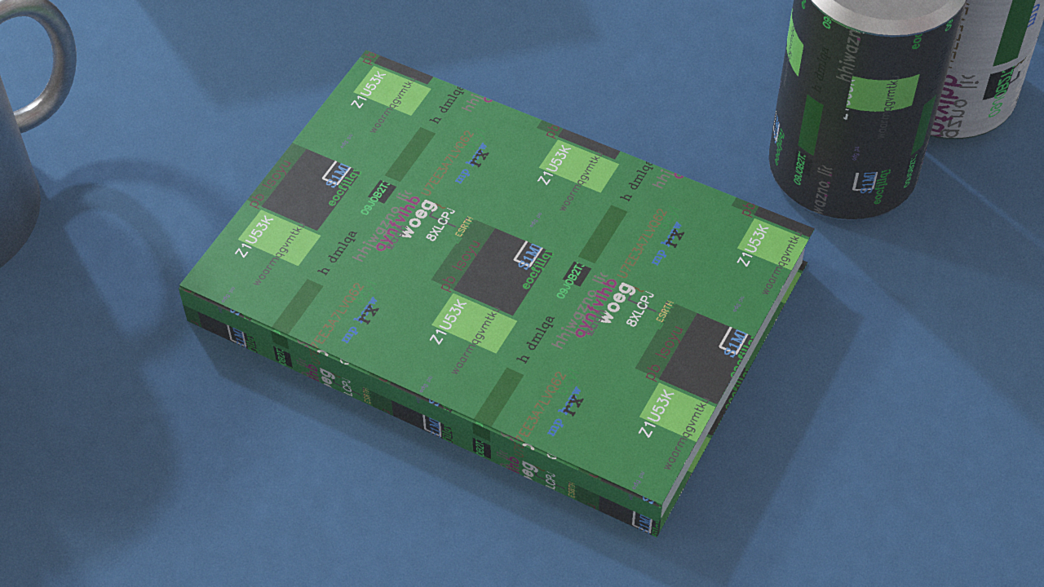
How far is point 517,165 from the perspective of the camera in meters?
0.77

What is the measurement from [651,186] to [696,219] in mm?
26

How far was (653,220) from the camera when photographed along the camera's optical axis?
2.477 ft

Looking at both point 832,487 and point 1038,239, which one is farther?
point 1038,239

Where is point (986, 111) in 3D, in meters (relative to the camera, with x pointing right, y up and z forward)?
(0.203, 0.080, 0.794)

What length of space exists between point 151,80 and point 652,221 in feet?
0.81

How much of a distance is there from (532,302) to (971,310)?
0.18m

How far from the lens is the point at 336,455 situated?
71.8cm

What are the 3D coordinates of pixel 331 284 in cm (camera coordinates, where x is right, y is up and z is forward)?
(-7.7, 0.3, 73.6)

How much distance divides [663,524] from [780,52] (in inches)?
10.10

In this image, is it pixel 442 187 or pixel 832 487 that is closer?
pixel 832 487

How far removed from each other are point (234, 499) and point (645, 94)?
0.27m

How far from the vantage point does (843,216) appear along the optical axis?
2.553ft

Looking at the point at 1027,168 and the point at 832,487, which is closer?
the point at 832,487

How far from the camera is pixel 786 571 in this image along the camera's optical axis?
687 millimetres

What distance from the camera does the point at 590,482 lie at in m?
0.69

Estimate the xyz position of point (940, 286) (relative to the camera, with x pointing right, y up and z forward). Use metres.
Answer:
(0.176, 0.003, 0.765)

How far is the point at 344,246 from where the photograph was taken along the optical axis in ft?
2.45

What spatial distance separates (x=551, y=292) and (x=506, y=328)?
26 millimetres

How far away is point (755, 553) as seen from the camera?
69.2 cm

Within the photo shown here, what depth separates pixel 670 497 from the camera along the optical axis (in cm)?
70.1
